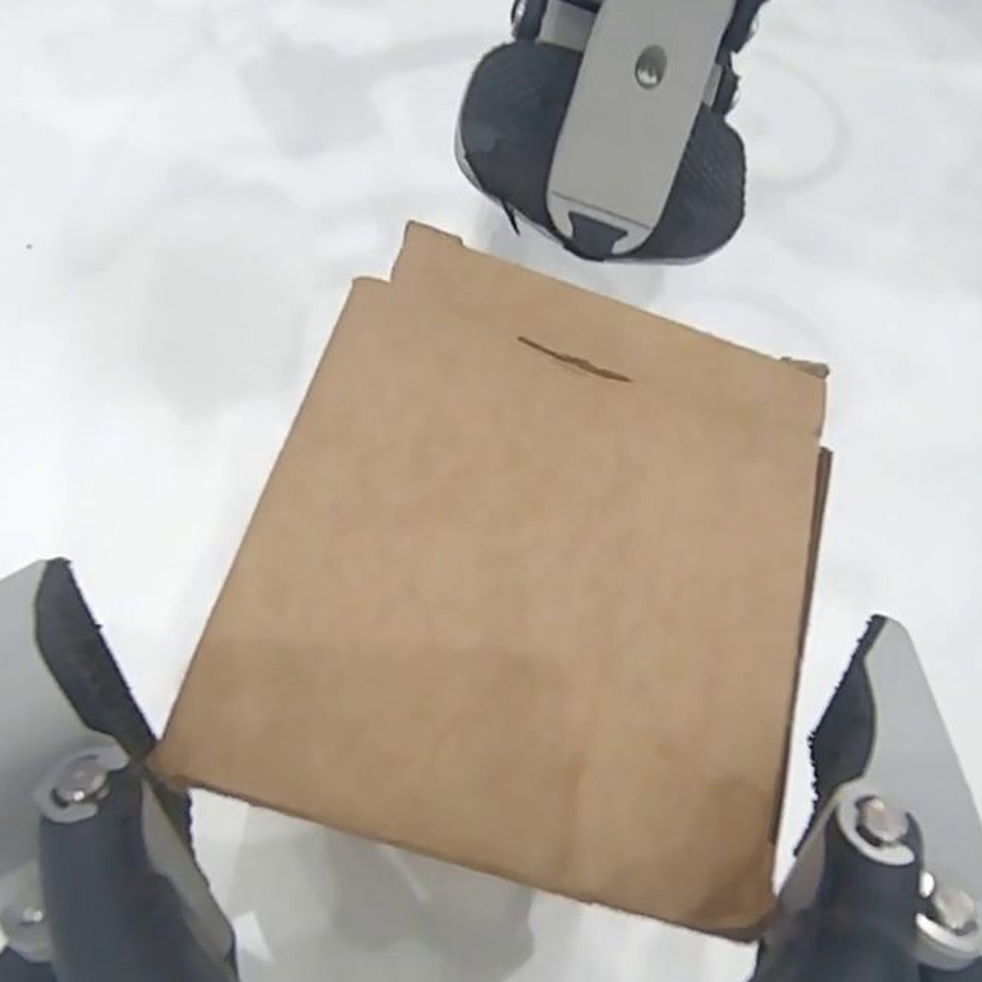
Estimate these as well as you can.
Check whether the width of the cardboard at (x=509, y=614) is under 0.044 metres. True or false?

false

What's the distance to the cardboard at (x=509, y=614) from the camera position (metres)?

Estimated at 0.10 metres.

